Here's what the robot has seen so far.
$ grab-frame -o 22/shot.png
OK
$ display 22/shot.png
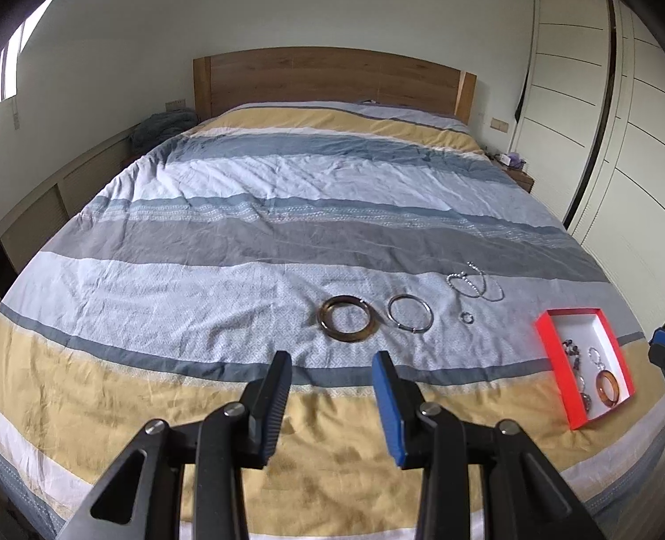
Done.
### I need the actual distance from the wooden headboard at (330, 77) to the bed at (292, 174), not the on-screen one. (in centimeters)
Approx. 114.9 cm.

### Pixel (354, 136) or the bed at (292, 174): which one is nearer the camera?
The bed at (292, 174).

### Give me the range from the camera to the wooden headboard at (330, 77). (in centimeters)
Approx. 139.2 cm.

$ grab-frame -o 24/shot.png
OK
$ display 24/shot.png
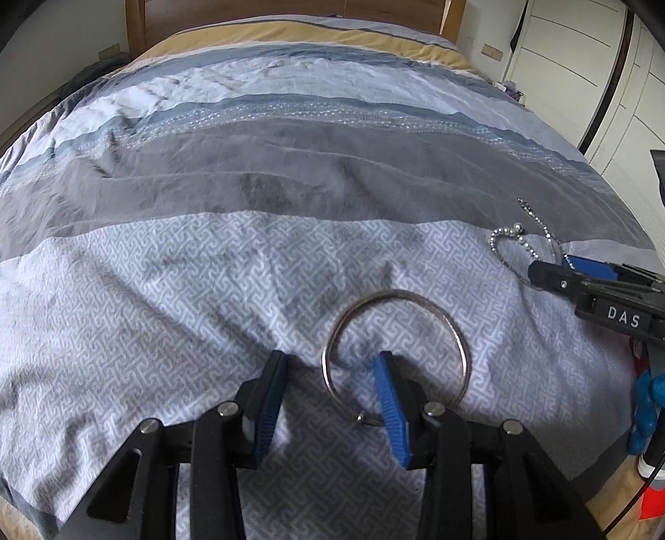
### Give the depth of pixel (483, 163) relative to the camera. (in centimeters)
Approx. 23.3 cm.

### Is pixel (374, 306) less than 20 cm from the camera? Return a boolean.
True

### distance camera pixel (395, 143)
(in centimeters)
Approx. 22.6 cm.

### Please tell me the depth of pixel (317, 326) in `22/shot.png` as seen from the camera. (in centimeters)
Approx. 34.6 cm.

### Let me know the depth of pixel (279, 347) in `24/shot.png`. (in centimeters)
Approx. 10.7 cm.

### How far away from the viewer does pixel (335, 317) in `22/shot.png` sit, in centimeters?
Approx. 36.2 cm.

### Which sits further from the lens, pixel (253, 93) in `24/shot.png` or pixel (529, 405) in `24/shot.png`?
Pixel (253, 93) in `24/shot.png`.

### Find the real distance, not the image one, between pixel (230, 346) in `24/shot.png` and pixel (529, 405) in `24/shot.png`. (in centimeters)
Approx. 14.9 cm.

